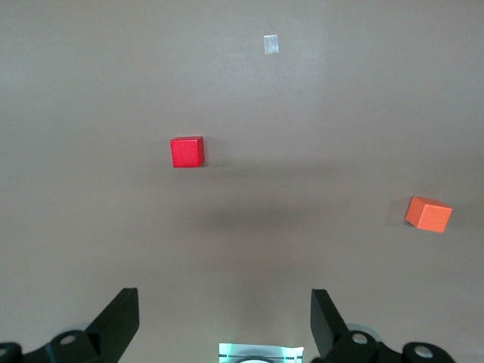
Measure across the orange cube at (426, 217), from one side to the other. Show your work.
Physical size ≈ 5.9 cm
Opposite edges: (423, 229), (433, 199)
Size in pixels = √((433 − 423)² + (229 − 199)²) = 32 px
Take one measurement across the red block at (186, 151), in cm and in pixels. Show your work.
Physical size ≈ 5.3 cm
Opposite edges: (186, 137), (188, 167)
Size in pixels = √((188 − 186)² + (167 − 137)²) = 30 px
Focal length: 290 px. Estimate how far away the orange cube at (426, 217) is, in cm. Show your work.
Distance from the camera = focal length × physical size / size in pixels = 290 × 5.9 / 32 = 53.5 cm
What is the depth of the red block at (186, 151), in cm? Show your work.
Distance from the camera = focal length × physical size / size in pixels = 290 × 5.3 / 30 = 51.2 cm
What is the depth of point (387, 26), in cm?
48.9
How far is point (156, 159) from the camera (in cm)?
56.9
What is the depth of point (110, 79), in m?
0.53
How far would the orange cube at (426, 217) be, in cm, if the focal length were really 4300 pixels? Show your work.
Distance from the camera = focal length × physical size / size in pixels = 4300 × 5.9 / 32 = 792.8 cm
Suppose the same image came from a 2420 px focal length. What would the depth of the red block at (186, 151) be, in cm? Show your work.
Distance from the camera = focal length × physical size / size in pixels = 2420 × 5.3 / 30 = 427.5 cm
